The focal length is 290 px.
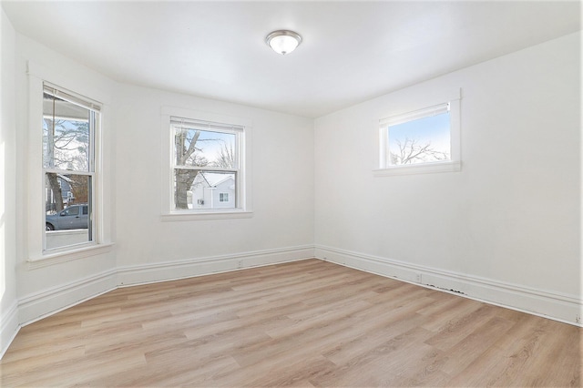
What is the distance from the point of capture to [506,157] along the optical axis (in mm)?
2990

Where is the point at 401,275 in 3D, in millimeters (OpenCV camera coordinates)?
(1482, 1101, 3949)

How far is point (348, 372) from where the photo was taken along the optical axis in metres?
1.88

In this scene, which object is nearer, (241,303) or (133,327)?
(133,327)

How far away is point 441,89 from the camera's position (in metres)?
3.52

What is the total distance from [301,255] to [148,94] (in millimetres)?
3466

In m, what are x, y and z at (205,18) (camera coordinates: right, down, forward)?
(-0.69, -1.41, 2.36)

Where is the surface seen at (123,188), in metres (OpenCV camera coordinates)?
(-2.11, -0.06, 3.68)

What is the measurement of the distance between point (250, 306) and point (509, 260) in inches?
105

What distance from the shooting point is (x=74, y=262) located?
3096 mm

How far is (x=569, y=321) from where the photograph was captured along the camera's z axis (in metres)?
2.57

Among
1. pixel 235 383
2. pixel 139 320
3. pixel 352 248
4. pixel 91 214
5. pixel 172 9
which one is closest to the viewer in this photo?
pixel 235 383

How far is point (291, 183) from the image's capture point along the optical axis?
204 inches

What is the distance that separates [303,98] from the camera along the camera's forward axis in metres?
4.32

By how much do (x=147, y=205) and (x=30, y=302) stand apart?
153 centimetres

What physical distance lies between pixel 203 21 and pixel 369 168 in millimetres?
2955

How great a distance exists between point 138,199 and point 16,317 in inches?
65.7

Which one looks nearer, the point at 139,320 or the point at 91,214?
the point at 139,320

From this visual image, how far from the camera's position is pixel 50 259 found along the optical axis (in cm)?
281

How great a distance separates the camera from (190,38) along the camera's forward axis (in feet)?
8.68

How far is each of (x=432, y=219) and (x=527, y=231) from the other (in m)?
0.96

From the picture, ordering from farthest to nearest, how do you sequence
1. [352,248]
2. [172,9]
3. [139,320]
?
[352,248]
[139,320]
[172,9]

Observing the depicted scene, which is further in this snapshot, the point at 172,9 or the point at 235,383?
the point at 172,9
